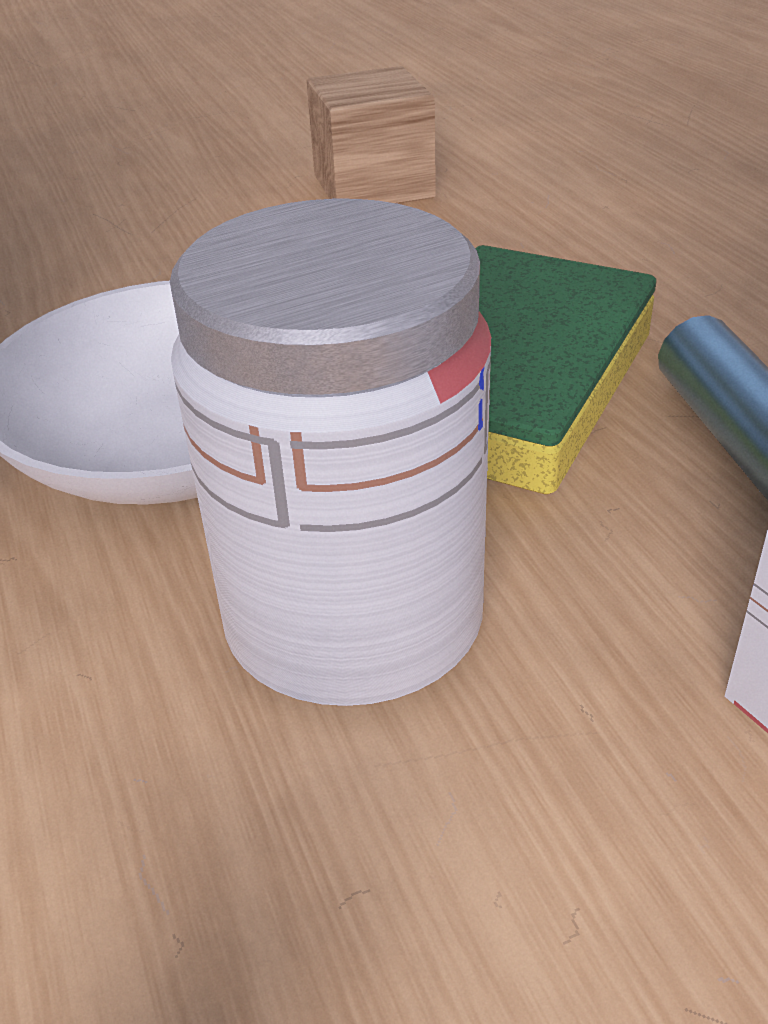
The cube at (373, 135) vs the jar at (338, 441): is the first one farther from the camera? Yes
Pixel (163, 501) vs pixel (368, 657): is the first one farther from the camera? Yes
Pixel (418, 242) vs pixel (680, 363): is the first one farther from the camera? No
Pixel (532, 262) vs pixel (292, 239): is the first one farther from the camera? Yes
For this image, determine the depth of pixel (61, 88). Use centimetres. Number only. 66.6
